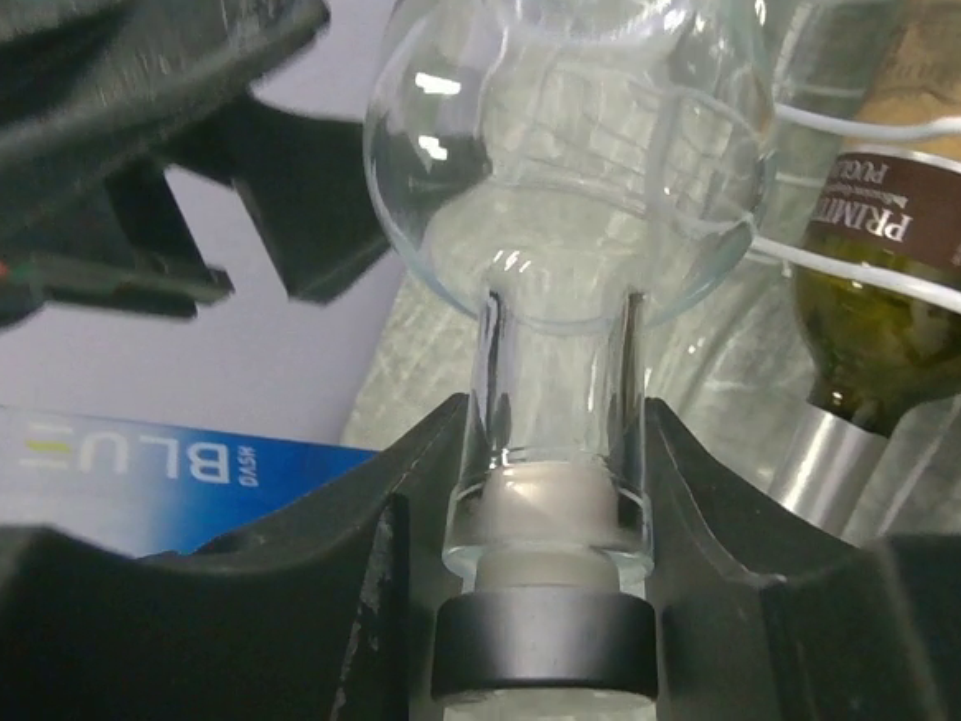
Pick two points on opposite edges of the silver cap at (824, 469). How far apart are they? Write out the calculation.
Real size ~ 2.5 cm
Edges: (790, 452), (862, 488)
Apparent size = sqrt((862 - 790)**2 + (488 - 452)**2) = 80 px
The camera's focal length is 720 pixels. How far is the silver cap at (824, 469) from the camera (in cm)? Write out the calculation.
Depth = focal length * real size / apparent size = 720 * 2.5 / 80 = 22.5 cm
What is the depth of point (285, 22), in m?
0.128
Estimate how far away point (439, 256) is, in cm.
14.0
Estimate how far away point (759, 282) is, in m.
0.339
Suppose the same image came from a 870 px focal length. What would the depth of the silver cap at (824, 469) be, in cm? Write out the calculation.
Depth = focal length * real size / apparent size = 870 * 2.5 / 80 = 27.2 cm
